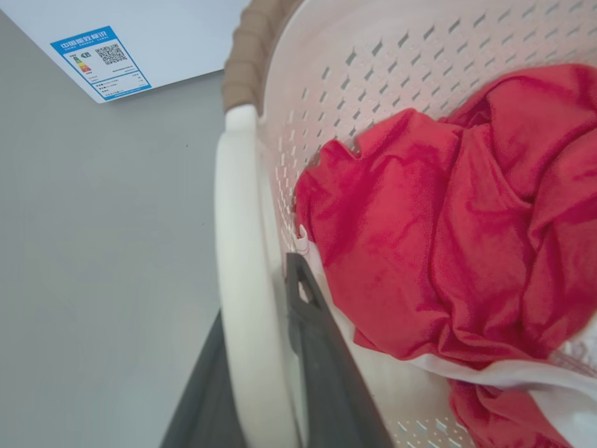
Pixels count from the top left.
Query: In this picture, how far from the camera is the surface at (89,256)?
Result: Around 22 cm.
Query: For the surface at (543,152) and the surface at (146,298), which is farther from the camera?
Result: Farther: the surface at (146,298)
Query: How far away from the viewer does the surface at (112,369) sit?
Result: Its depth is about 21 cm.
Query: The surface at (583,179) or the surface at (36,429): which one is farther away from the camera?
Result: The surface at (36,429) is farther.
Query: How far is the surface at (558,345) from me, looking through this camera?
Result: Its depth is about 16 cm.
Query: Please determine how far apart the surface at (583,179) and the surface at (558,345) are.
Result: That's roughly 8 cm.
